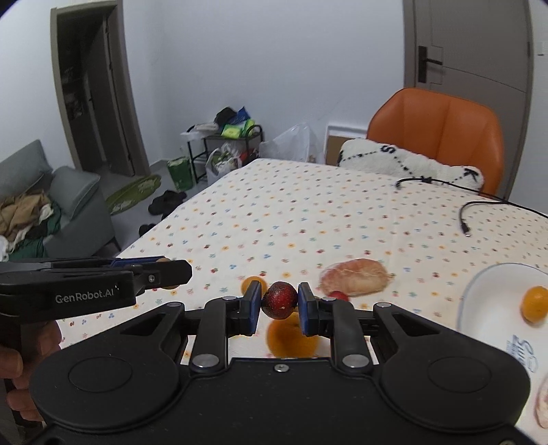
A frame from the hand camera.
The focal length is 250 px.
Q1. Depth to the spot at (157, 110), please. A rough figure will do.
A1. 2.2 m.

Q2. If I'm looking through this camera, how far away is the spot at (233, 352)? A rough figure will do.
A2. 0.2 m.

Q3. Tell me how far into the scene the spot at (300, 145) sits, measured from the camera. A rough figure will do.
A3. 1.5 m.

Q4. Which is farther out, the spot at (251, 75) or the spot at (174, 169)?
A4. The spot at (174, 169).

